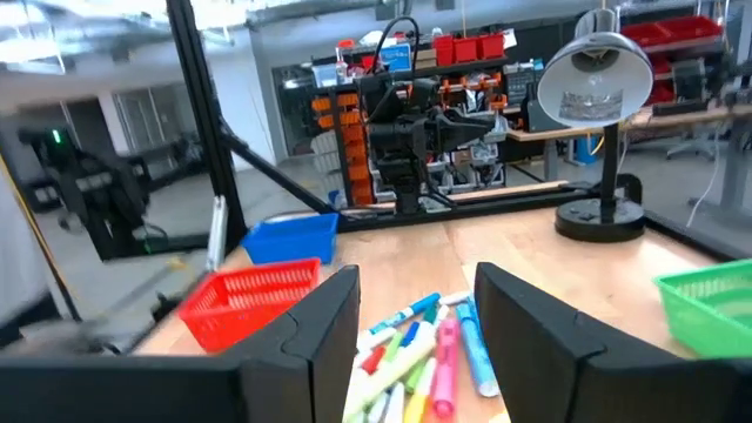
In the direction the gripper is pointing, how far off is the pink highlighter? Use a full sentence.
Projected onto the approach axis, the distance from the fingertips to the pink highlighter comes to 197mm.
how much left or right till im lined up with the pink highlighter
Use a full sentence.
The TCP must translate sideways to align with the pink highlighter, by 56mm to the right.
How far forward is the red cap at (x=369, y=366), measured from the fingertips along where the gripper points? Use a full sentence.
The forward distance from the fingertips along the approach axis to the red cap at (x=369, y=366) is 193mm.
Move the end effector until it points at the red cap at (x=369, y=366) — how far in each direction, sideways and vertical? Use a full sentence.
Aligning the claw with the red cap at (x=369, y=366) in the end effector's frame takes 19mm to the left and 210mm down.
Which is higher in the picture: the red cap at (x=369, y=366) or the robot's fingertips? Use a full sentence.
In the picture, the robot's fingertips appear higher than the red cap at (x=369, y=366).
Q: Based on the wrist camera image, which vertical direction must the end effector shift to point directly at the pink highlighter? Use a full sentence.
Aiming the end effector at the pink highlighter requires, in the camera image, a move down.
